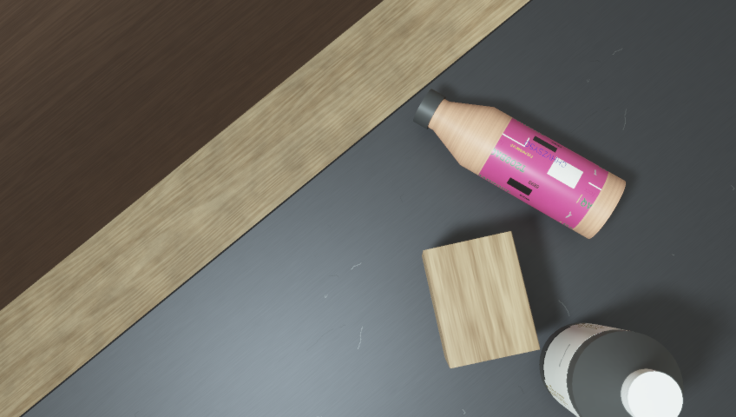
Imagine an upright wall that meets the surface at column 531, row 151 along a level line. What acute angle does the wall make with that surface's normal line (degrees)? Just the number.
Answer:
9
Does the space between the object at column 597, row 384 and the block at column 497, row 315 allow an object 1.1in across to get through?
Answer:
nope
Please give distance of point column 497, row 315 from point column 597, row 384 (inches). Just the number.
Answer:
3.3
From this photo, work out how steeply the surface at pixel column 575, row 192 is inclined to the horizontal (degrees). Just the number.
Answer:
14
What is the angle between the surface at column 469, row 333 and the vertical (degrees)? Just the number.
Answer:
90
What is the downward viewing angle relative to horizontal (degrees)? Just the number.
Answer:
82
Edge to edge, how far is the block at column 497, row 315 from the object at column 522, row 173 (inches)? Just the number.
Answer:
1.3
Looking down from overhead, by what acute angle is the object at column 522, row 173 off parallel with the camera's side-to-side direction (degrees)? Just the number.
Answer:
31
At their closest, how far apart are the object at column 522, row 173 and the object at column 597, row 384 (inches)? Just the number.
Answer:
2.6
